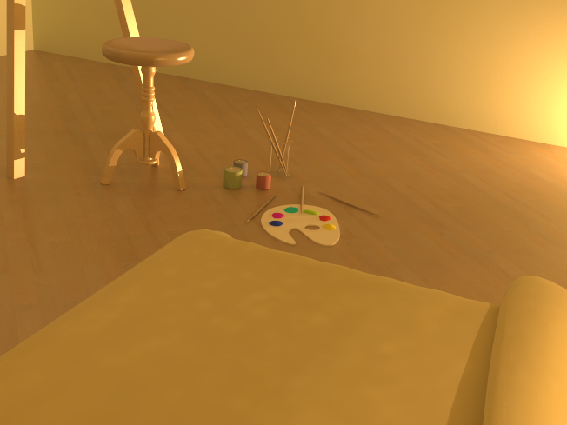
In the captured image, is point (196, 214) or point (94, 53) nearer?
point (196, 214)

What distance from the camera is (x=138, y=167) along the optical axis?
10.8ft

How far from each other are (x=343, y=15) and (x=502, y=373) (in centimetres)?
345

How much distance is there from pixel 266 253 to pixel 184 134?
7.38ft

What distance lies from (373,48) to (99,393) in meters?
3.47

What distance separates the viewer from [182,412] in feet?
3.73

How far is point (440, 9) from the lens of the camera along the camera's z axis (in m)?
4.10

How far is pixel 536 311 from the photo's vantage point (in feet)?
4.42

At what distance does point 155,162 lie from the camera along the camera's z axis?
10.3 ft

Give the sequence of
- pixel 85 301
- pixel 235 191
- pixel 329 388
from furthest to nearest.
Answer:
1. pixel 235 191
2. pixel 85 301
3. pixel 329 388

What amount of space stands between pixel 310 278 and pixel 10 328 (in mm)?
968

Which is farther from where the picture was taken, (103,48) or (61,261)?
(103,48)

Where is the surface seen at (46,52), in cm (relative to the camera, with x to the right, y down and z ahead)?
(-160, -108, 526)

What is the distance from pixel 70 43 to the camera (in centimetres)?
518

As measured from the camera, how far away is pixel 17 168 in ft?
10.1

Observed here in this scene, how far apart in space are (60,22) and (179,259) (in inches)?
159

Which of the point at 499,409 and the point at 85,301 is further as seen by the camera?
the point at 85,301

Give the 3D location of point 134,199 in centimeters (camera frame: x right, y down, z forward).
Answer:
(-57, -5, 297)

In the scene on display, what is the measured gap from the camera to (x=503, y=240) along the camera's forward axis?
2853 millimetres

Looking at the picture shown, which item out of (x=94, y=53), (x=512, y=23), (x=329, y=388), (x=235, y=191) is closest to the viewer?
(x=329, y=388)

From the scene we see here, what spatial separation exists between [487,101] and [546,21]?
52cm

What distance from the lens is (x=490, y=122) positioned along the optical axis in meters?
4.19

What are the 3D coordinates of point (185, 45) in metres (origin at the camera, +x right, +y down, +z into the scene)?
(-0.38, -0.66, 3.03)
